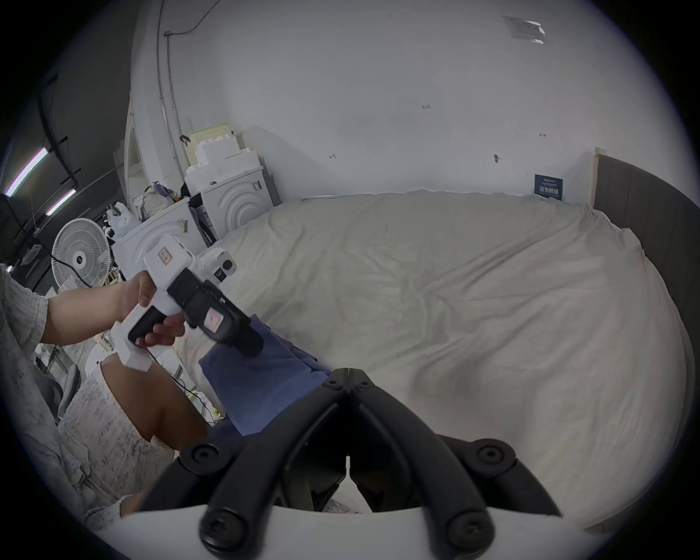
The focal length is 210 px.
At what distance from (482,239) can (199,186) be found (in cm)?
150.4

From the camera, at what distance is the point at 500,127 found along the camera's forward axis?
641mm

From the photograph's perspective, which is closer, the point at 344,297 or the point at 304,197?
the point at 344,297

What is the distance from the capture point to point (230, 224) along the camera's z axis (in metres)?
1.233

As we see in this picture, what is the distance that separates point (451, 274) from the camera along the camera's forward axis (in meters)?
0.385

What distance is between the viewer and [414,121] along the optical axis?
0.844m

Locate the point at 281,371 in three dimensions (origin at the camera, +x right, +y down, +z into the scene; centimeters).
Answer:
(-9.0, 11.9, 24.4)

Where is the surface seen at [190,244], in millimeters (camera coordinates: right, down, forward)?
(-978, -220, 1009)

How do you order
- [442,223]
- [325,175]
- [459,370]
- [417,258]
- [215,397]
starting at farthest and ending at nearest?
[325,175], [442,223], [417,258], [215,397], [459,370]

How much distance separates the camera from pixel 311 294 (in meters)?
0.440

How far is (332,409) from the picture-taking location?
6.7 cm

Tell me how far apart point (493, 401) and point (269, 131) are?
187.5cm

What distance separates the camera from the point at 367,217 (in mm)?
745

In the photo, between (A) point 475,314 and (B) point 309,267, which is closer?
(A) point 475,314

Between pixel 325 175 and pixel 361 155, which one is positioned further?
pixel 325 175

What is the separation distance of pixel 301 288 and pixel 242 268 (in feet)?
1.015

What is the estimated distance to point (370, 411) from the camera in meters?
0.065

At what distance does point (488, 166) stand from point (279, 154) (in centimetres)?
143.5

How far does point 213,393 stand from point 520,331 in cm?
55.1

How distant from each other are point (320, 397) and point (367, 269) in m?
0.404

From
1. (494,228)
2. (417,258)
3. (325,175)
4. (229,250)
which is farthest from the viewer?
(325,175)

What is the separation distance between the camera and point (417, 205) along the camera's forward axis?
2.541 ft

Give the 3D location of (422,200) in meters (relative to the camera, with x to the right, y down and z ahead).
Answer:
(0.314, -0.346, 0.821)
